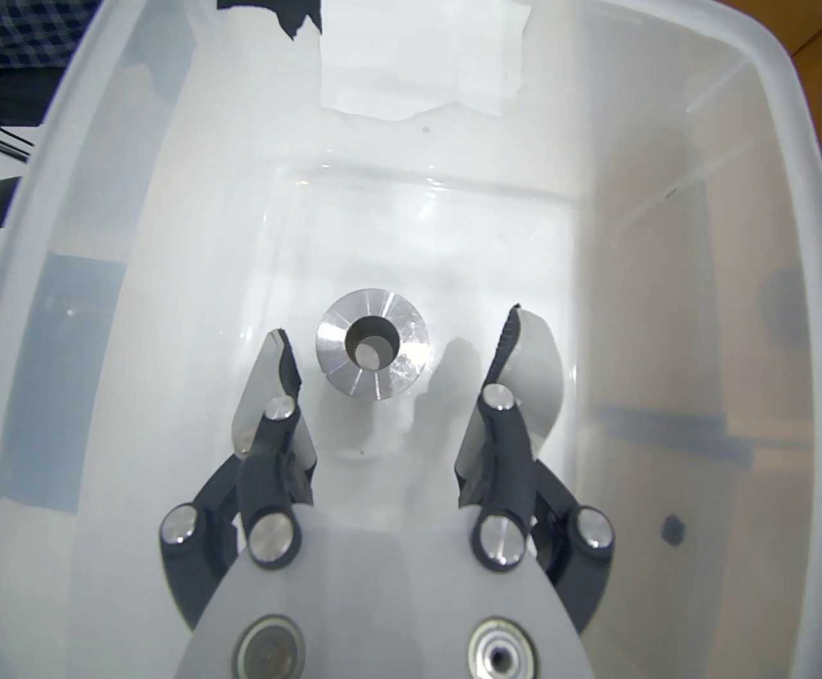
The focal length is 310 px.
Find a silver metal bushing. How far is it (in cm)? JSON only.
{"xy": [372, 335], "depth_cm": 12.2}
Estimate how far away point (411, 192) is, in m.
0.17
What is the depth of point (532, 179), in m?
0.16
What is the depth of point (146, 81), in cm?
7.7
